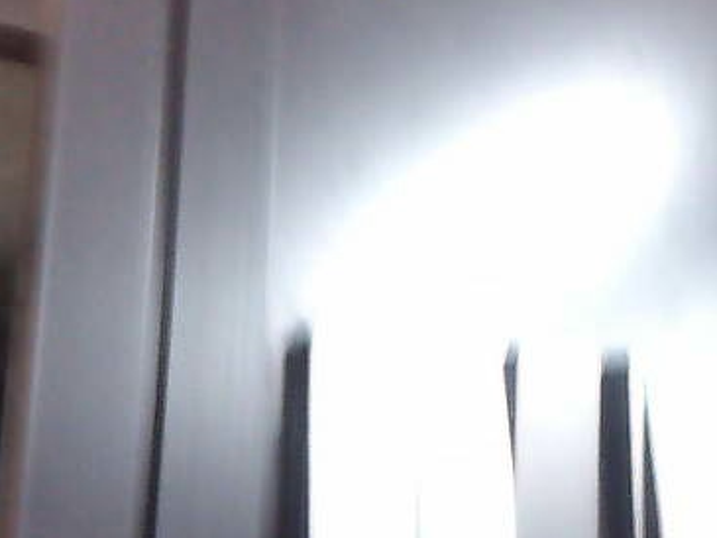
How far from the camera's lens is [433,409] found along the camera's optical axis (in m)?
0.241

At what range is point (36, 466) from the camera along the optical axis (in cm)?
19.2

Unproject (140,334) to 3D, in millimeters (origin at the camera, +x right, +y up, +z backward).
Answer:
(-49, -15, -207)

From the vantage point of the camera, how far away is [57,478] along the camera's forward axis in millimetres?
193

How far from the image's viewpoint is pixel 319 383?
230 millimetres

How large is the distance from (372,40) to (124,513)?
15.4 centimetres

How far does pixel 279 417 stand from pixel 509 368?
0.229 ft

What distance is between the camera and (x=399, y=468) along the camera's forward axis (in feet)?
0.762

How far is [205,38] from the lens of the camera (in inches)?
9.23

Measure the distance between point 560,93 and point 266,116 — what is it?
111 mm

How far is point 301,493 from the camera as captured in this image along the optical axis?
0.227 metres

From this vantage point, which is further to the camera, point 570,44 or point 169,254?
point 570,44

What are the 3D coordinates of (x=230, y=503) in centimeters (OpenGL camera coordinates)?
(-2.9, -5.4, -20.6)

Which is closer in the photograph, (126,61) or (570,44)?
(126,61)

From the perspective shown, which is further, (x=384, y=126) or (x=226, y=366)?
(x=384, y=126)

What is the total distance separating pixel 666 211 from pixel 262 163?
0.150 m

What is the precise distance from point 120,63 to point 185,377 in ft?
0.248

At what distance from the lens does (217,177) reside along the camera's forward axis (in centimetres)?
22.6

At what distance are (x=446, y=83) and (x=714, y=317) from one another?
0.407 feet

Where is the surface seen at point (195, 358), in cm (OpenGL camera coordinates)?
(-3.8, -2.1, -21.3)

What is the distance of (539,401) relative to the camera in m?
0.258
